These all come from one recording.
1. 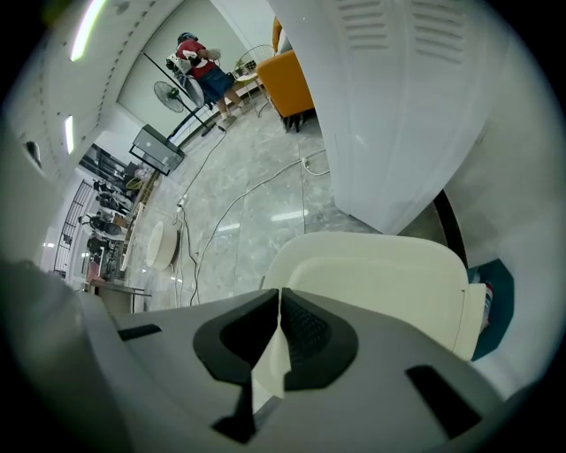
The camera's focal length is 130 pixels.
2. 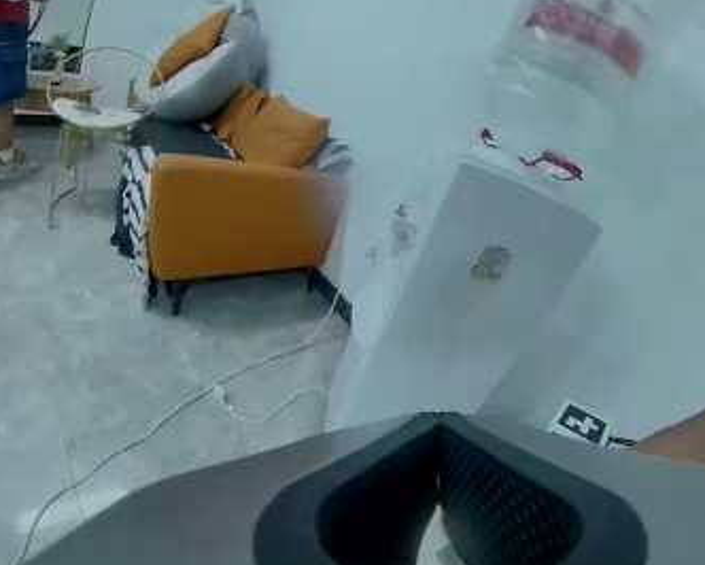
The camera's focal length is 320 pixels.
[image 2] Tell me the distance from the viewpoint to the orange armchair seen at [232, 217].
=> about 101.0 cm
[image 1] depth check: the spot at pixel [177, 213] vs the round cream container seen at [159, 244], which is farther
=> the spot at pixel [177, 213]
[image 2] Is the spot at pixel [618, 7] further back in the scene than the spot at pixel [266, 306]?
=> no
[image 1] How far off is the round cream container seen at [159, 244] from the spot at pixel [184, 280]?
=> about 33.7 cm
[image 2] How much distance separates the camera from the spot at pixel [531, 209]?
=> about 41.6 cm
